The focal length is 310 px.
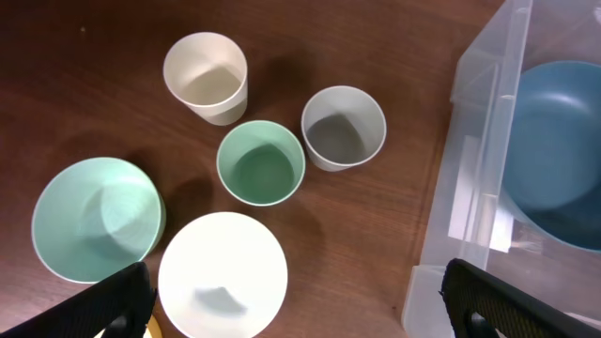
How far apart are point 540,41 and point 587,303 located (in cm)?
30.0

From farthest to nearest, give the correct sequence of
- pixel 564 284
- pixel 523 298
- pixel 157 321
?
pixel 564 284
pixel 157 321
pixel 523 298

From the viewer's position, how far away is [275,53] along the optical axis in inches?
15.10

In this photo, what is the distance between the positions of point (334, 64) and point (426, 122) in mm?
135

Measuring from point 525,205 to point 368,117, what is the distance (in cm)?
21.8

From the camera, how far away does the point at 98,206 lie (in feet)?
1.098

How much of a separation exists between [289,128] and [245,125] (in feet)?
0.324

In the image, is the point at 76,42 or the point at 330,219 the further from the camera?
the point at 76,42

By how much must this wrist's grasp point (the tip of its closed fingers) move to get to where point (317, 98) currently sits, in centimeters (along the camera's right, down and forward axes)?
(1.6, -10.1, 19.0)

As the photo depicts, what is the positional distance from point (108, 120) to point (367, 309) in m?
0.368

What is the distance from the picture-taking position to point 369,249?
1.120 ft

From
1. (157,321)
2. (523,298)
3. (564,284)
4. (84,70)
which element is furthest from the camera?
(84,70)

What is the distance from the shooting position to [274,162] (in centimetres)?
34.7

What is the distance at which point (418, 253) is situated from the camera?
34.2cm

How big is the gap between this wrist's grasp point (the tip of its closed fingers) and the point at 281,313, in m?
0.259

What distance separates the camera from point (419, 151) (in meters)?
0.366

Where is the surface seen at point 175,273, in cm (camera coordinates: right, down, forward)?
(-12.4, 10.2, 29.8)

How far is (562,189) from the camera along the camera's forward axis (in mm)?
355

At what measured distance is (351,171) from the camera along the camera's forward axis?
35.8 cm

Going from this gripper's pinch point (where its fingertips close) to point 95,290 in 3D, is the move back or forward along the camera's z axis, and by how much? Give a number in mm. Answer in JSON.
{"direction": "back", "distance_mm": 22}

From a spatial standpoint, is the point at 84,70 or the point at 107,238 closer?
the point at 107,238

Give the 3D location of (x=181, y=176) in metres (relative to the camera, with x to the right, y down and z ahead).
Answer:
(-0.137, 0.007, 0.349)

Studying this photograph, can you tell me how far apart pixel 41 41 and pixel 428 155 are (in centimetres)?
49.7

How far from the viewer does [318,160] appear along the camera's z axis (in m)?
0.287

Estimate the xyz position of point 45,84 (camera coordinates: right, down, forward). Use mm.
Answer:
(-309, -104, 365)

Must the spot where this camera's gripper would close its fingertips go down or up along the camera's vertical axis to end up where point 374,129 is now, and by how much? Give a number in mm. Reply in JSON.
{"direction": "up", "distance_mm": 74}

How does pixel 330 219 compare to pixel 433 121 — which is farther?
pixel 433 121
